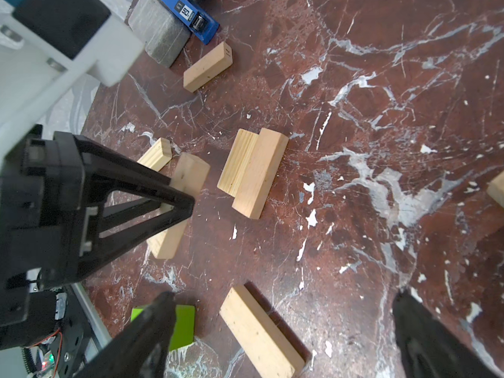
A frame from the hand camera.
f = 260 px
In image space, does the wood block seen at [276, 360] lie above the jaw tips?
no

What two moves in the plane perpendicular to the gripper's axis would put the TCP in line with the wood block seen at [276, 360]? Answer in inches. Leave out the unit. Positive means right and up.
(-0.1, -4.4)

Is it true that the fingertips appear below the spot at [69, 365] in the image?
no

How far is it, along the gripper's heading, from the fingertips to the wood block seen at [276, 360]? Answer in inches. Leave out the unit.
1.5

